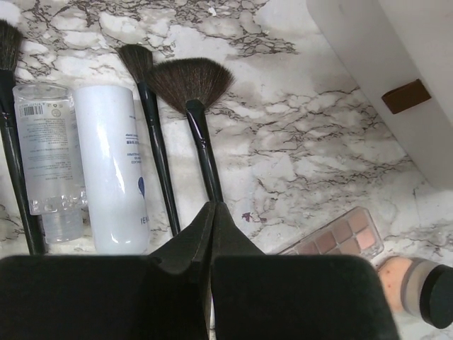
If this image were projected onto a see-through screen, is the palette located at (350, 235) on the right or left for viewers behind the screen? left
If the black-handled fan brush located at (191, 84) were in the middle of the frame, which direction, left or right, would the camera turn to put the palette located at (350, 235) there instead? right
